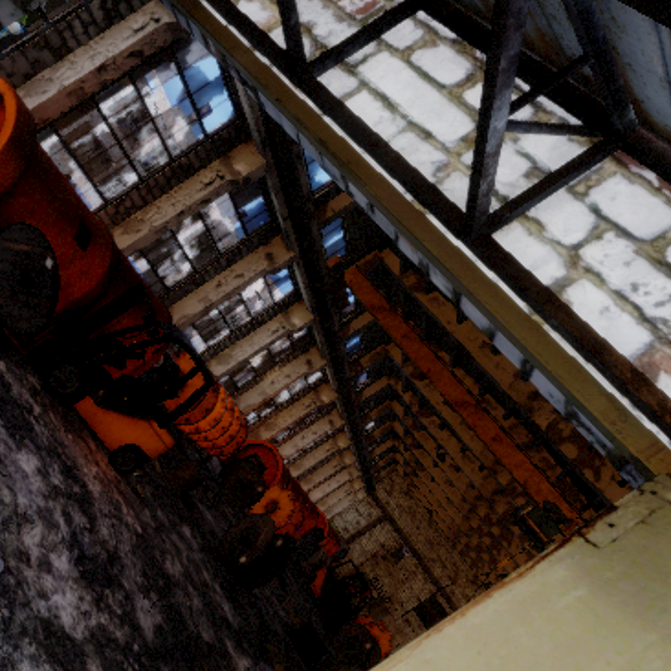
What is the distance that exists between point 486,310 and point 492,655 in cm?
140

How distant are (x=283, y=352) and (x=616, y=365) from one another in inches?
1062

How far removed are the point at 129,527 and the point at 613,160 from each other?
8087 millimetres

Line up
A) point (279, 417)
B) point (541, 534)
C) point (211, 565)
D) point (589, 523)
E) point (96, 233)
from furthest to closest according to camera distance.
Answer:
point (279, 417) → point (541, 534) → point (211, 565) → point (96, 233) → point (589, 523)

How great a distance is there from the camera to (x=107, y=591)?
266 inches

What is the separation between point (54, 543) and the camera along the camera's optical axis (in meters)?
6.17

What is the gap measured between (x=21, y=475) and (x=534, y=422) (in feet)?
58.7

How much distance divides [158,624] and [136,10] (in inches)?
447

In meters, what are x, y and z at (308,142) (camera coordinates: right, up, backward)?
(-0.18, 1.14, -3.54)

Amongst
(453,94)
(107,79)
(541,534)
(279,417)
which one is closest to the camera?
(453,94)

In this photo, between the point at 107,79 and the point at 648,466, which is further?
the point at 107,79

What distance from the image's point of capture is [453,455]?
34.1m

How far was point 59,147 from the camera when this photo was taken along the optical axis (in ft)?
109

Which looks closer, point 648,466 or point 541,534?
point 648,466

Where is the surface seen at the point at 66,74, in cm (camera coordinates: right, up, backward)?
(-533, 515, -1103)

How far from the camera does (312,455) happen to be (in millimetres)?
39400

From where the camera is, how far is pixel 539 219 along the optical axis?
294 cm

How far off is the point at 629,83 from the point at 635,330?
973 millimetres

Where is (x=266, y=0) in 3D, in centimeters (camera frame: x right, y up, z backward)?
(-48, 219, -390)

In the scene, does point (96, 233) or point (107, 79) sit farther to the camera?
point (107, 79)

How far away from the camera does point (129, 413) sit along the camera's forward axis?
9.66 m

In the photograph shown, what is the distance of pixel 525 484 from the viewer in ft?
62.3

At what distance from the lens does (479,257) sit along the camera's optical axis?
286 centimetres
